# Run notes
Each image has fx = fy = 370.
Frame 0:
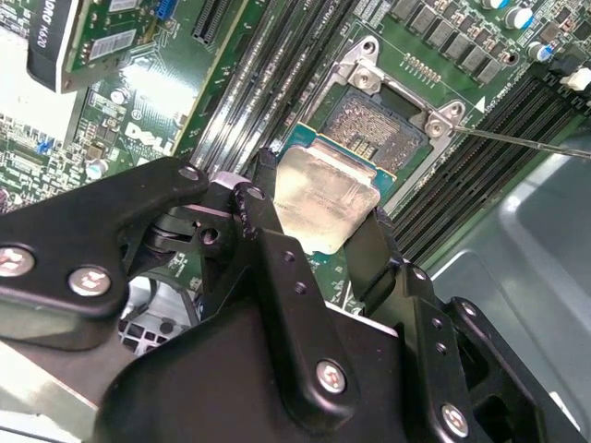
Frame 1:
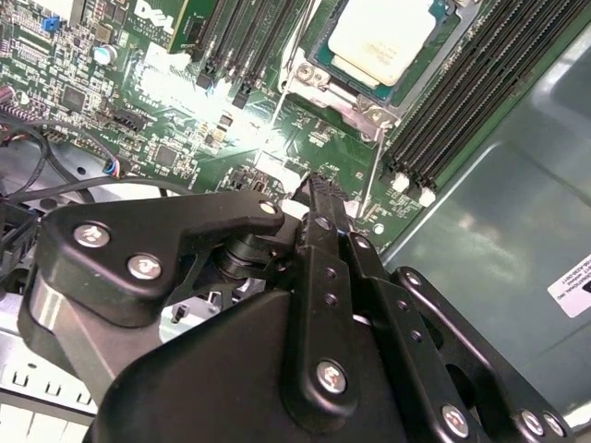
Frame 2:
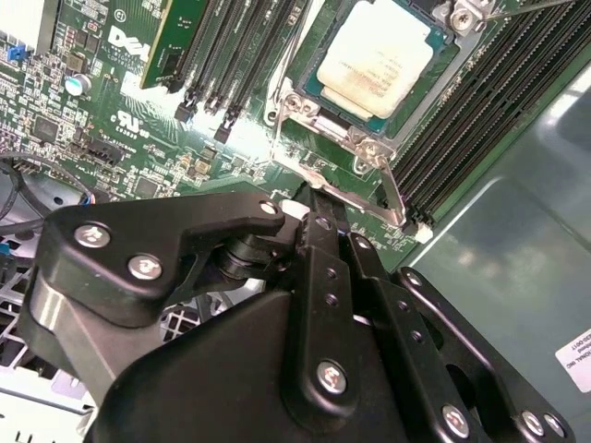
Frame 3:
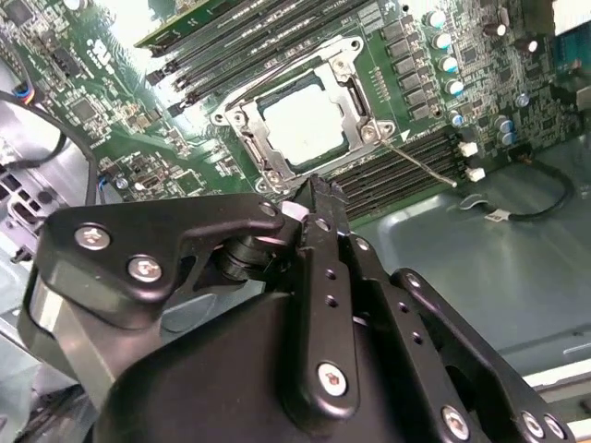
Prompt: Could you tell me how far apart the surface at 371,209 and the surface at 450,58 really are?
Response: Somewhere around 10.9 centimetres.

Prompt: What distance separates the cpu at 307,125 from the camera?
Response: 22.9 centimetres or so.

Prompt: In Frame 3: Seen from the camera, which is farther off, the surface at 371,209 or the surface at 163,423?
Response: The surface at 371,209 is the more distant one.

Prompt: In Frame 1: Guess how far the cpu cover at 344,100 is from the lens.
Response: About 19.9 centimetres.

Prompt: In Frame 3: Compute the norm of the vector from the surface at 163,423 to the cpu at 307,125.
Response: roughly 20.1 centimetres

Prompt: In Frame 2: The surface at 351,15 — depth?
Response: Maybe 15.8 centimetres.

